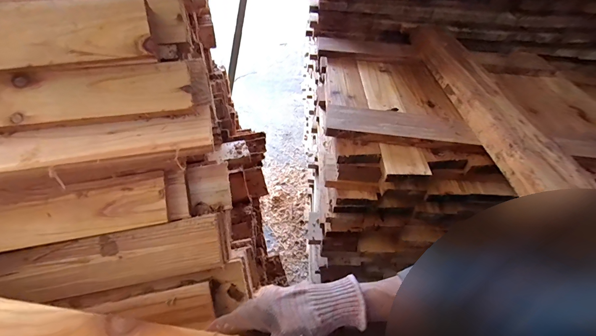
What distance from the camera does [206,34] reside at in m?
0.97

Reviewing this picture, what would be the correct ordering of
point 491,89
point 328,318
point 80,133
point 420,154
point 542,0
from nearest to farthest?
1. point 328,318
2. point 80,133
3. point 420,154
4. point 491,89
5. point 542,0

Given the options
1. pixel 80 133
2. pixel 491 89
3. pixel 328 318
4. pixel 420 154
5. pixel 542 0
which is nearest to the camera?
pixel 328 318

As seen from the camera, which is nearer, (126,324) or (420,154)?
(126,324)

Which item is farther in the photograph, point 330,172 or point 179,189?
point 330,172

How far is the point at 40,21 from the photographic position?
360 millimetres

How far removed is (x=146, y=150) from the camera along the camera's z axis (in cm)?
38.4

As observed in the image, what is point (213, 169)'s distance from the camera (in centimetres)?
47.4

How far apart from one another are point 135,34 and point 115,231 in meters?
0.26

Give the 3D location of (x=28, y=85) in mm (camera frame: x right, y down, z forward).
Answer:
(-334, -102, 378)

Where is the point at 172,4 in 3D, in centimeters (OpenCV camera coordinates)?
(-17.2, -22.3, 41.7)

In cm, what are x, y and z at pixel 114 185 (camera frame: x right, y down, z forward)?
(-24.4, 2.3, 40.6)

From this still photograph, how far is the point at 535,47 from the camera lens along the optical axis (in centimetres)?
85.8

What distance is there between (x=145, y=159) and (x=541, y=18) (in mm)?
1027

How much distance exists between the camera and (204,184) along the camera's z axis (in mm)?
468

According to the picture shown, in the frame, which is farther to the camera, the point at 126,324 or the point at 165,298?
the point at 165,298

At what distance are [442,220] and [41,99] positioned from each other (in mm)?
632

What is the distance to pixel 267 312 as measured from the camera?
0.995 ft

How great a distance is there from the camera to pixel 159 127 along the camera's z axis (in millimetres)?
404

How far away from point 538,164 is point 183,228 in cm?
49.1

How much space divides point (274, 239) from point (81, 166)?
4.089 feet

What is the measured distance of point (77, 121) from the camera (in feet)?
1.28

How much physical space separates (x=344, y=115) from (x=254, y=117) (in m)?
2.02
